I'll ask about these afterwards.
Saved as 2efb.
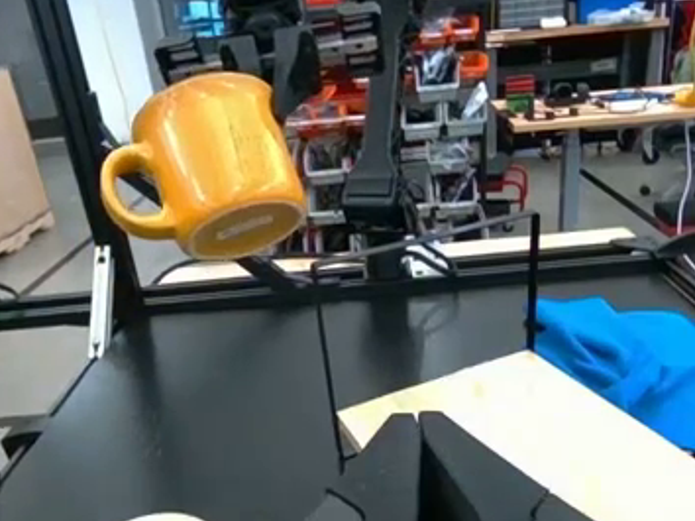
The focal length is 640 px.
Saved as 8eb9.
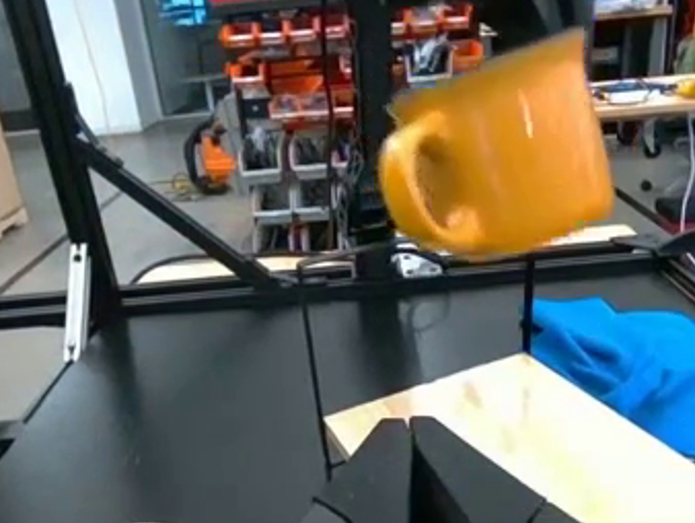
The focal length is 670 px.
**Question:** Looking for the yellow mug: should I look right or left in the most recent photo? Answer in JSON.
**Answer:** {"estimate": "right"}

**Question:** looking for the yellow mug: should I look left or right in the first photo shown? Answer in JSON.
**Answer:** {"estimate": "left"}

